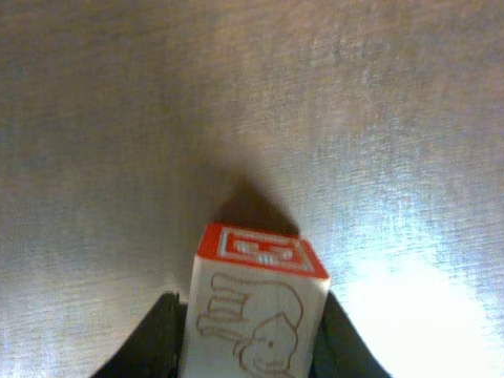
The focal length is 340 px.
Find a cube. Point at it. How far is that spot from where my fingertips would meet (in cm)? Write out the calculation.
Where the fingertips would meet: at (227, 313), depth ≈ 9.5 cm
Cube: at (259, 278), depth ≈ 7.2 cm
Ahead = object depth - fingertip depth = 7.2 - 9.5 = -2.3 cm
Right of the fingertips ≈ 0.7 cm
Down from the fingertips ≈ -1.6 cm
Total distance = sqrt(ahead^2 + right^2 + down^2) = sqrt((-2.3)^2 + 0.7^2 + (-1.6)^2) = 2.9 cm
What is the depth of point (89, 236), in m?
0.108
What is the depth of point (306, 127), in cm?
9.9
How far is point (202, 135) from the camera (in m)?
0.100
